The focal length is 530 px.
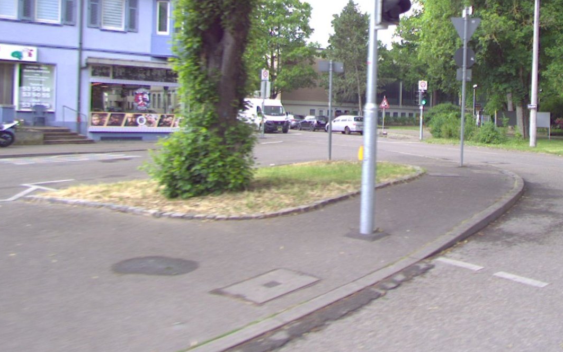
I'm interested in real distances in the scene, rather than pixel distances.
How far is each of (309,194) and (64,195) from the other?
14.0 ft

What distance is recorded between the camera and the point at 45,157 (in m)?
18.0

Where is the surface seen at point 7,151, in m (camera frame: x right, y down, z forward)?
(-8.98, -0.85, 18.87)

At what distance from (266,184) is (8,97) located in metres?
18.7

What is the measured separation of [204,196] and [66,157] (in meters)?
11.6

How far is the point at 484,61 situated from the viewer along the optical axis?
29982 mm

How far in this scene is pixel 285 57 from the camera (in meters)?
61.7

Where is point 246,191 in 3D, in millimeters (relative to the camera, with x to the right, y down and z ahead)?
(-517, 213, 8379)

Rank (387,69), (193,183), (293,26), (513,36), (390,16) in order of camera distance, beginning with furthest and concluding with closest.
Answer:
(387,69), (293,26), (513,36), (193,183), (390,16)

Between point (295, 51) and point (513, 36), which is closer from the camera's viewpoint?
point (513, 36)

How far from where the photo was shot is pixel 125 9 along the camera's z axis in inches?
984

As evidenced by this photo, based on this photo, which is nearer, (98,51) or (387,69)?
(98,51)

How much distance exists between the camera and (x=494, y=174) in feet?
37.0

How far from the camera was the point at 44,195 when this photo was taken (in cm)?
971

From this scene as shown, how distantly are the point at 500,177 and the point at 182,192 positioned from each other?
6.56 metres

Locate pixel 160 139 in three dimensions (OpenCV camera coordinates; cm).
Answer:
(-192, -59, 885)

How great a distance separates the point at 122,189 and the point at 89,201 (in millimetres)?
859

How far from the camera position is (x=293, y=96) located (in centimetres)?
7224

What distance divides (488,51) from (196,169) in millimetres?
28829

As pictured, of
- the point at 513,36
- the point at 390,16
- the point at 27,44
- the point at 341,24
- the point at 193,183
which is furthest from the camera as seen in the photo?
the point at 341,24

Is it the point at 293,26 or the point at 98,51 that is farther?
the point at 293,26

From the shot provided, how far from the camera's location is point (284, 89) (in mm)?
63673

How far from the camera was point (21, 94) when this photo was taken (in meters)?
23.9
